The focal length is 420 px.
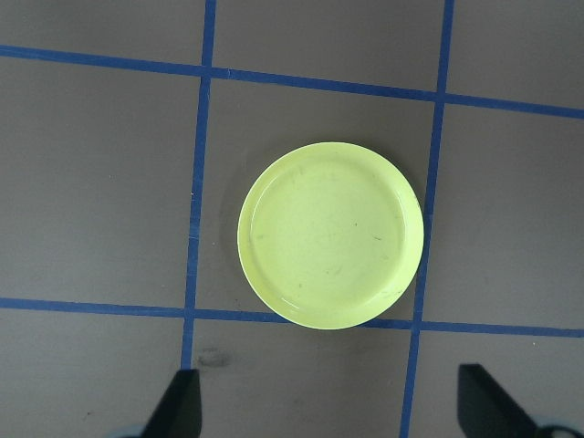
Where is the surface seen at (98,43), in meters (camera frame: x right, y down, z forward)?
(-0.184, -0.163, 0.393)

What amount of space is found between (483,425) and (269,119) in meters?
0.340

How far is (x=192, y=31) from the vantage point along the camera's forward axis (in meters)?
0.400

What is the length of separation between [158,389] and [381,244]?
27.2 centimetres

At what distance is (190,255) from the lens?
0.420 meters

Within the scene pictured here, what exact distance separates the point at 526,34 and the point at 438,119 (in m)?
0.127

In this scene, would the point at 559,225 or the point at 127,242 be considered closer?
the point at 127,242

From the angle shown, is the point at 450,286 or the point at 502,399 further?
the point at 450,286

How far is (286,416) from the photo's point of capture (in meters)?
0.446

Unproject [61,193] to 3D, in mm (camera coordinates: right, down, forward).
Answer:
(-223, -23, 402)

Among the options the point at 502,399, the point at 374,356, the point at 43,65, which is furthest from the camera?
the point at 374,356

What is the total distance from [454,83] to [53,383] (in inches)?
19.85

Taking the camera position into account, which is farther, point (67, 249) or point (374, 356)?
point (374, 356)

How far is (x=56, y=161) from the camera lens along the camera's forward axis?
1.308 ft

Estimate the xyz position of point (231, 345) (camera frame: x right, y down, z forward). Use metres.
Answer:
(-0.066, 0.130, 0.432)

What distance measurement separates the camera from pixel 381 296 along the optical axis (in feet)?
1.425

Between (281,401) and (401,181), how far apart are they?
0.260m

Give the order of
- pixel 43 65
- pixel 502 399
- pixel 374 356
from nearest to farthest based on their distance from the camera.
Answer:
pixel 502 399
pixel 43 65
pixel 374 356

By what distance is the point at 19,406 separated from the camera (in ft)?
1.368

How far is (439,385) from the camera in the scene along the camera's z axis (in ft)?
1.508

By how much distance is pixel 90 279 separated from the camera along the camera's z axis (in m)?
0.412

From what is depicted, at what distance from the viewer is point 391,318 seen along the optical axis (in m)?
0.447

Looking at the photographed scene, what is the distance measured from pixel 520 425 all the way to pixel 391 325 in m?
0.347
